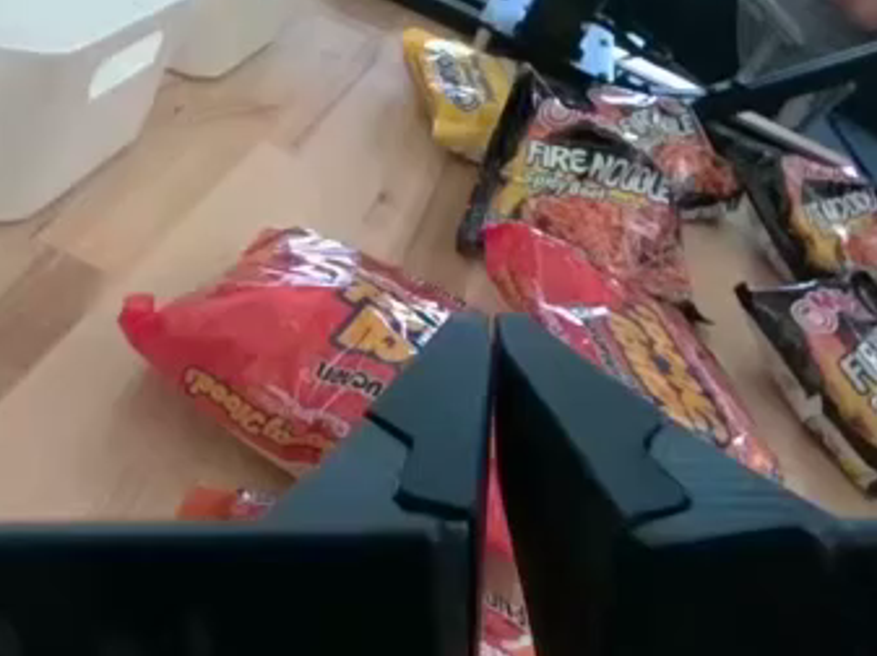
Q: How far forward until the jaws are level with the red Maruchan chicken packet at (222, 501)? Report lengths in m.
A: 0.113
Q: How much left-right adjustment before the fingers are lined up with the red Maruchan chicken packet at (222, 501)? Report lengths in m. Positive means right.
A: -0.068
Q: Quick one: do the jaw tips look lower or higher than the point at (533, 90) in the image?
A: lower
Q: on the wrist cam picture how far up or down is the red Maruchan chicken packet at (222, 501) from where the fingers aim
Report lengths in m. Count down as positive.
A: 0.116
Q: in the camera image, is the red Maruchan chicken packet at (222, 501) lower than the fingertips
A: yes
